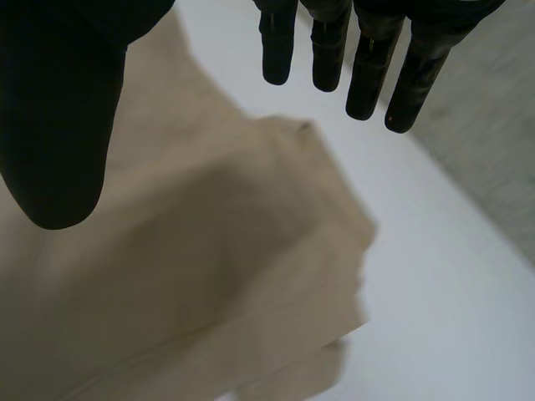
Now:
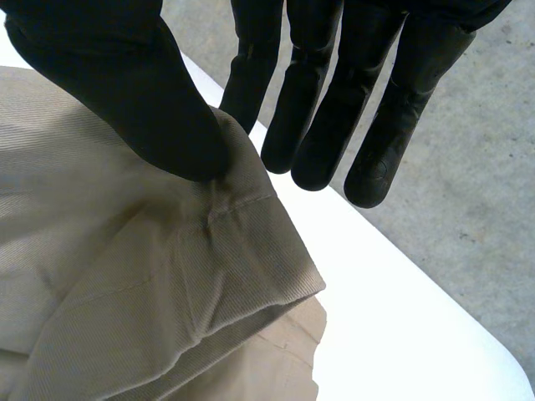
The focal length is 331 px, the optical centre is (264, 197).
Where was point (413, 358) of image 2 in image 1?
[456, 283]
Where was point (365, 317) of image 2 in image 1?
[415, 240]
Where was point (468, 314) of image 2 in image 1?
[523, 259]
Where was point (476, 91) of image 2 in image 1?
out of view
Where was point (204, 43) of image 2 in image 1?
out of view
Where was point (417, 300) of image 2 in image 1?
[470, 236]
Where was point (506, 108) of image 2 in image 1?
out of view
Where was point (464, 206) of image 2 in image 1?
out of view
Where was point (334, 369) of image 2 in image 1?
[380, 275]
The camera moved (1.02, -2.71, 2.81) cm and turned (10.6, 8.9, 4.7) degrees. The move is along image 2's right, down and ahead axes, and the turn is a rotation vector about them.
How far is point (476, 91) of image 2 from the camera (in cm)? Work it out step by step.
Same point in image 1: out of view, so can't triangulate
Depth by eye: about 57.0 cm
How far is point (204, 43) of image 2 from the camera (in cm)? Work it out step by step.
Same point in image 1: out of view, so can't triangulate
Depth by eye: about 80.1 cm
